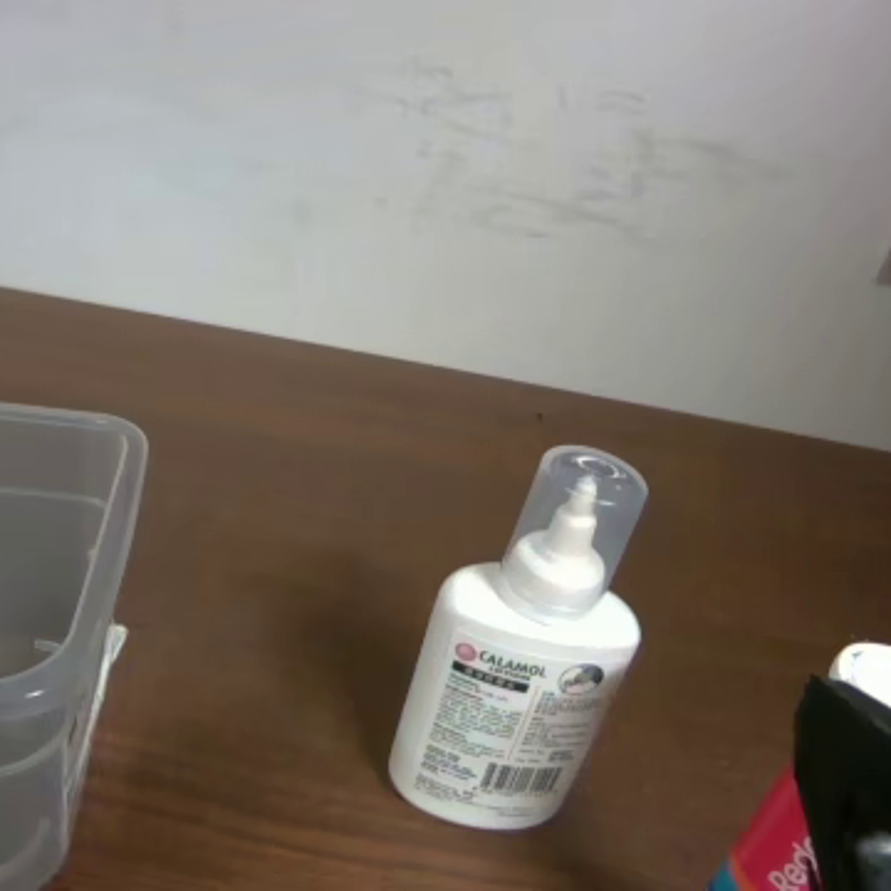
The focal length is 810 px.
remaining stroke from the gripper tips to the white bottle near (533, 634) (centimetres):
12.2
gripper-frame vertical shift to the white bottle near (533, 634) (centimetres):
down: 8.0
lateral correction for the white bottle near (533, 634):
right
